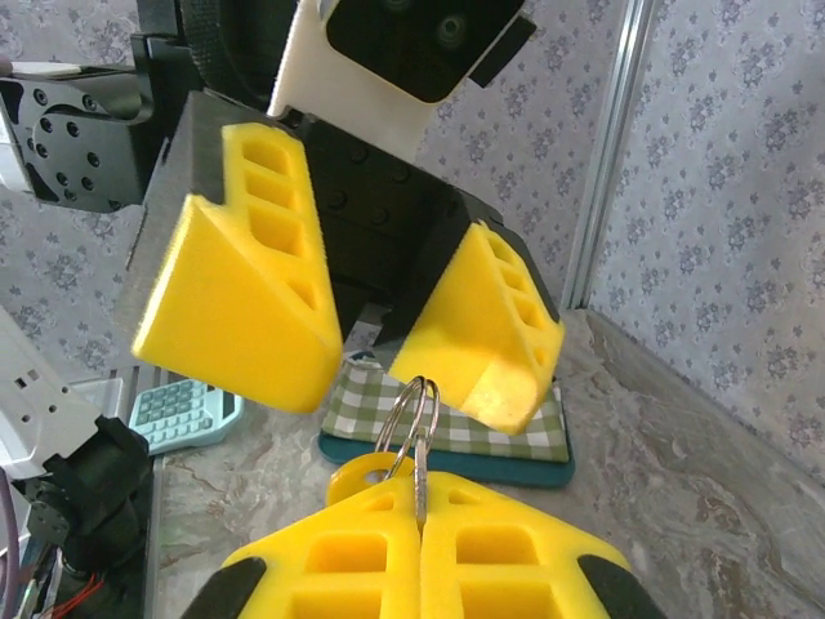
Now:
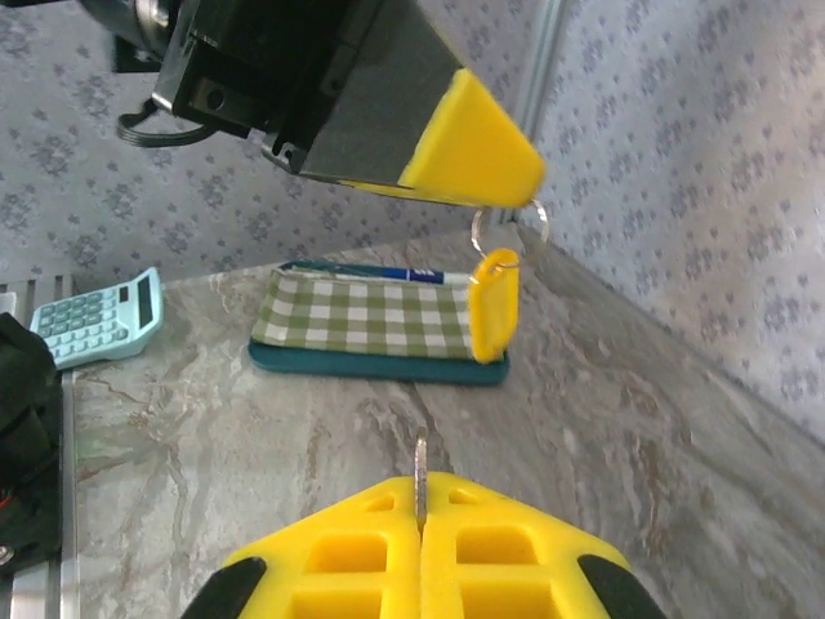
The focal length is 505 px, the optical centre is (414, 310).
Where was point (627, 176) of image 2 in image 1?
[699, 268]
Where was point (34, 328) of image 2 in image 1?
[134, 414]
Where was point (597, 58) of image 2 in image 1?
[663, 154]
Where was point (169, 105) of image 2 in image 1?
moved
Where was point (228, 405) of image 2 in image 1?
[297, 497]
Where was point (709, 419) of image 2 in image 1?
[804, 541]
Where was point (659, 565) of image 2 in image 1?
out of view
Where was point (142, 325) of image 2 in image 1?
[225, 415]
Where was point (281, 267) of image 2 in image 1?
[352, 357]
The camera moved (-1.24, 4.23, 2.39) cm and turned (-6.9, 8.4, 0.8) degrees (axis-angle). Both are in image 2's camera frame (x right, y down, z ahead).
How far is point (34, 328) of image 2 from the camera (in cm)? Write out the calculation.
Match in image 1: (134, 414)
Lens distortion: small
Corrected for the turn = (134, 414) rotated by (6.9, -8.4, -0.8) degrees = (36, 364)
Disparity in y = 364 - 328 = 36 px
Pixels from centre = 364 - 310 = 54 px
Depth = (focal length * move down - pixels from centre * move ahead) / disparity = (505 * 4.23 - 54 * 2.39) / 36 = (2136.15 - 129.06) / 36 = 2007.09 / 36 = 55.8 cm
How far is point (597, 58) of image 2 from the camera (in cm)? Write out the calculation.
Match in image 1: (663, 154)
Lens distortion: small
Corrected for the turn = (663, 154) rotated by (6.9, -8.4, -0.8) degrees = (583, 93)
Disparity in y = 93 - 58 = 35 px
Pixels from centre = 93 - 310 = -217 px
Depth = (focal length * move down - pixels from centre * move ahead) / disparity = (505 * 4.23 - (-217) * 2.39) / 35 = (2136.15 - (-518.63)) / 35 = 2654.78 / 35 = 75.9 cm
